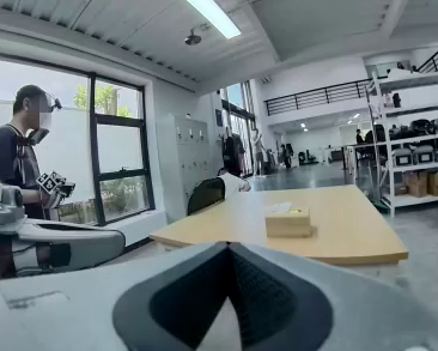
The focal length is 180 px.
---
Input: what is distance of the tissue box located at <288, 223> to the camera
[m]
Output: About 0.60 meters
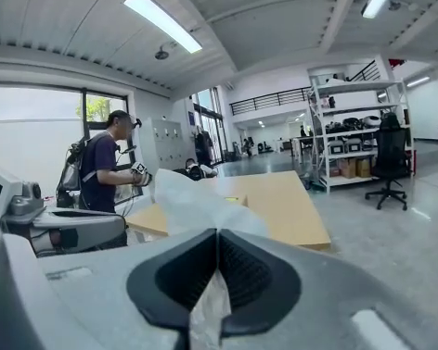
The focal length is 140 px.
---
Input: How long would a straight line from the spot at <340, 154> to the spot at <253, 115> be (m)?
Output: About 3.28 meters
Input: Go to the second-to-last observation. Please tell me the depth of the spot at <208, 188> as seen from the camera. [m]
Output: About 1.23 meters
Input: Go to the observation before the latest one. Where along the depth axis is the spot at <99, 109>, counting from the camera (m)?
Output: About 2.23 meters
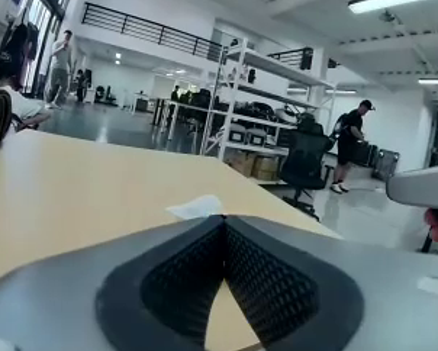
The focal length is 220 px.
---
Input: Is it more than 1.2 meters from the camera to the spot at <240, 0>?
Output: Yes
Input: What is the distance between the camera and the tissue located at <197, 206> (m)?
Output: About 0.40 meters
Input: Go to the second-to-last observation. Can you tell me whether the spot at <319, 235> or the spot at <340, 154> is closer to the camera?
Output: The spot at <319, 235>
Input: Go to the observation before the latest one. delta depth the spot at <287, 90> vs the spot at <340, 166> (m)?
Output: About 1.74 meters
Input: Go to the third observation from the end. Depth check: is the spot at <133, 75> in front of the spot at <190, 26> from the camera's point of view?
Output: No
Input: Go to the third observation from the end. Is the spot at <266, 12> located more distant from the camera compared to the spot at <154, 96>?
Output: No
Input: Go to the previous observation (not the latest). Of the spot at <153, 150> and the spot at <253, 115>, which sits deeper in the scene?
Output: The spot at <253, 115>
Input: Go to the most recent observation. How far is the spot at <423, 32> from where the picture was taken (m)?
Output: About 2.01 meters
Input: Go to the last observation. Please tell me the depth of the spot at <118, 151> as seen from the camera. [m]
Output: About 0.91 meters
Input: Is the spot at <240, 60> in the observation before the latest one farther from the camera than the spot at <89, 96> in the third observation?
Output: No
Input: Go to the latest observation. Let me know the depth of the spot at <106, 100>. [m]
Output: About 4.70 meters
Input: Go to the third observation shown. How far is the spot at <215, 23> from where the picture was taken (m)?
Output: About 4.27 meters
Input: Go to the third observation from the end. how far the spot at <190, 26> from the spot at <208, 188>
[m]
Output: About 2.06 meters
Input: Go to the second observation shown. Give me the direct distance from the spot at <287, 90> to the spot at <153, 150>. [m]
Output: About 4.41 meters
